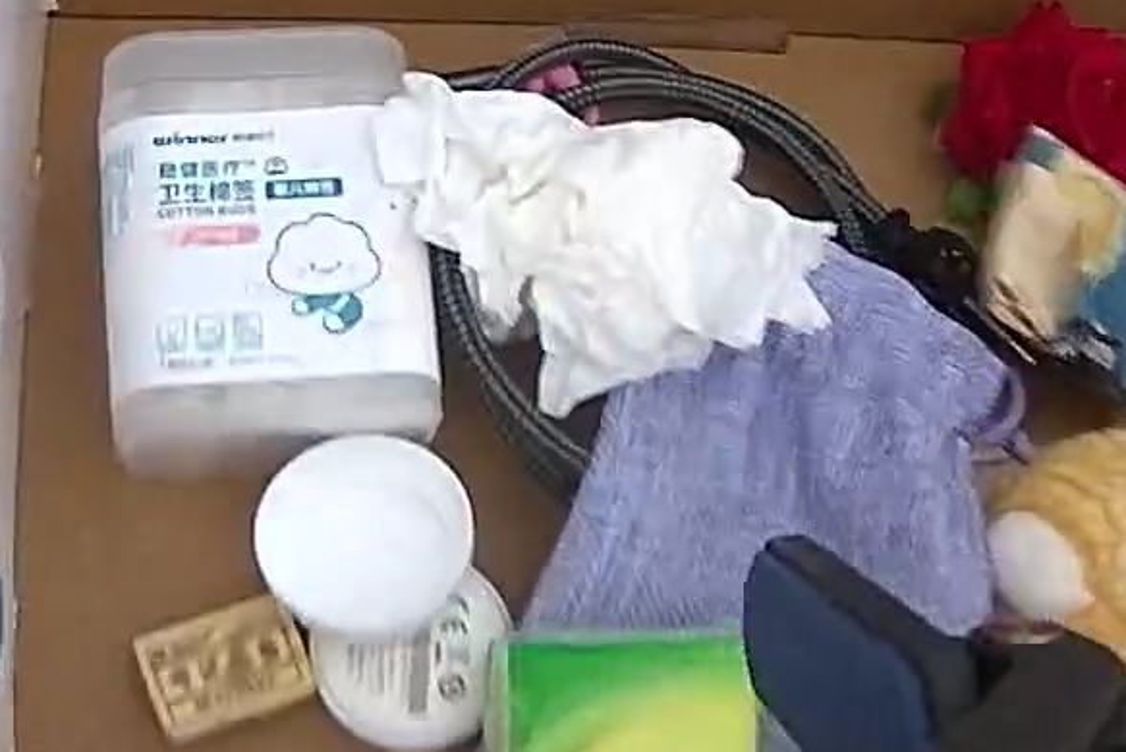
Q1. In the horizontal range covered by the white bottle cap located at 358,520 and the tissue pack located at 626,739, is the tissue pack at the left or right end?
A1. right

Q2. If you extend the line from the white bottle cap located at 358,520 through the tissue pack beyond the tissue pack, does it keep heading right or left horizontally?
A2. right

